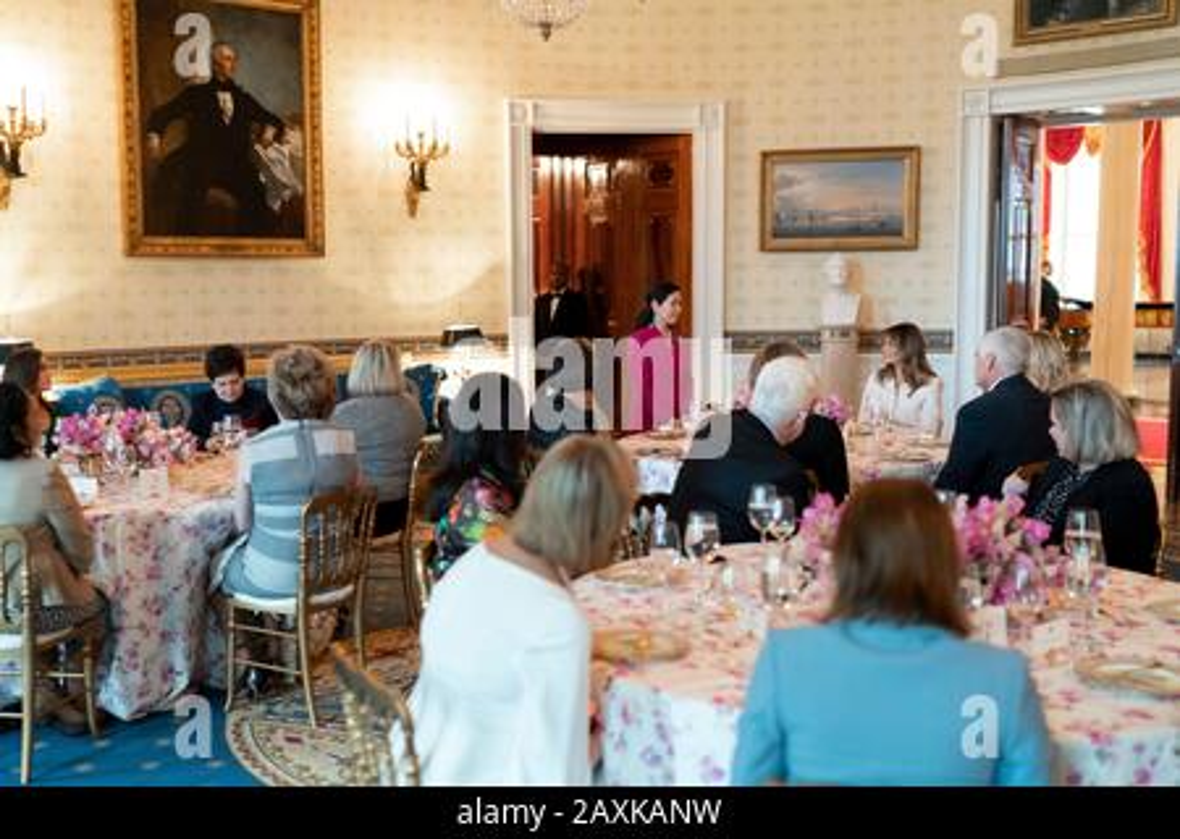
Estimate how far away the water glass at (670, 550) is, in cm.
368.8
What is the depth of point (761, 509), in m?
3.742
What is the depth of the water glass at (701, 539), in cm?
346.0
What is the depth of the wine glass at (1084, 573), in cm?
327.7
